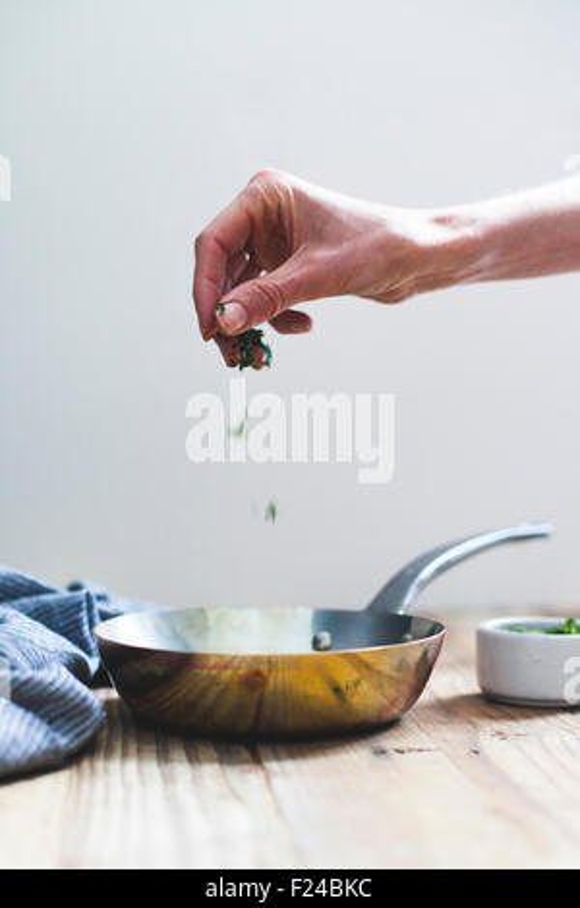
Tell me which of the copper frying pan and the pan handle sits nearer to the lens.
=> Looks like the copper frying pan.
